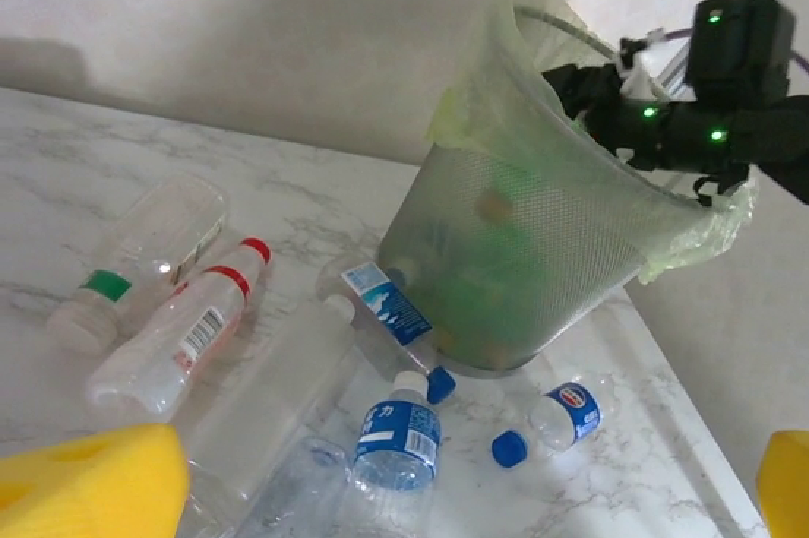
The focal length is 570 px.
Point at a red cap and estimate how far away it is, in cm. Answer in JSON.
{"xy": [255, 244], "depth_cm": 51.5}
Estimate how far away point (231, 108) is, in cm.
64.7
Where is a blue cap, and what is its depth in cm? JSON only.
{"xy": [508, 449], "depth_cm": 52.7}
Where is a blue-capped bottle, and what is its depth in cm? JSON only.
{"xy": [571, 413], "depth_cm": 55.3}
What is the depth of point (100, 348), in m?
0.394
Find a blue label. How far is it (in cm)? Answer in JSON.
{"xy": [372, 285], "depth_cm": 52.7}
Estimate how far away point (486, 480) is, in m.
0.523
